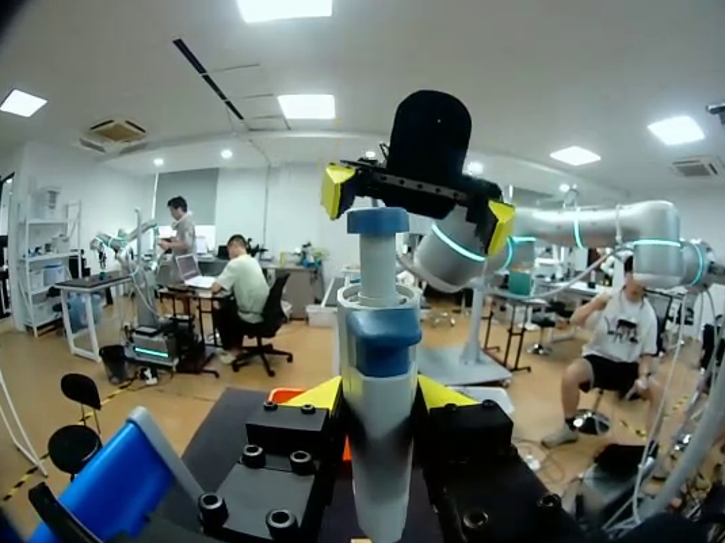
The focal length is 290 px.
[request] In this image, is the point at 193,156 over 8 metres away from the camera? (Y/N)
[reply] N.
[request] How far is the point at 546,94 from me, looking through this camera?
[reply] ~1.9 metres.
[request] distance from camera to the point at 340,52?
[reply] ~1.8 metres.
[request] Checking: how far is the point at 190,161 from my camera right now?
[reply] ~4.3 metres.
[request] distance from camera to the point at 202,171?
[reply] ~4.9 metres.
